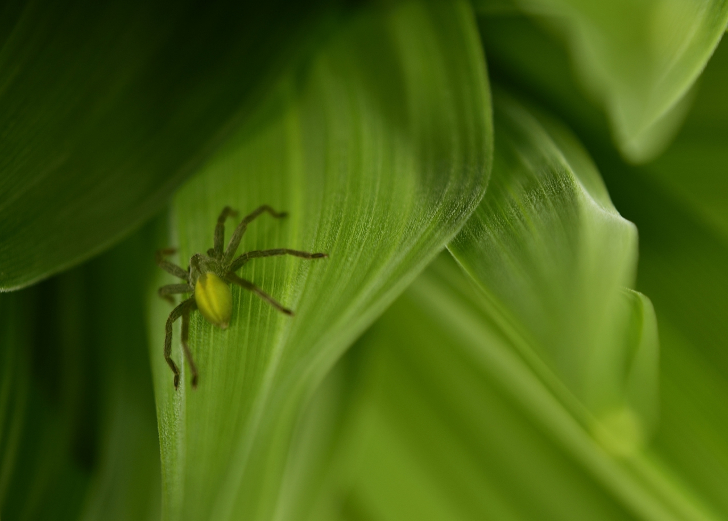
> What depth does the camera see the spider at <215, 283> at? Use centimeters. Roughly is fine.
9 cm
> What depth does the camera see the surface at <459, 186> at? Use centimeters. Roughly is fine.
6 cm
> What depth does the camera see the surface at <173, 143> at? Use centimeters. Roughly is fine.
7 cm
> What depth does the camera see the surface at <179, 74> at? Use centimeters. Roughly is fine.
8 cm
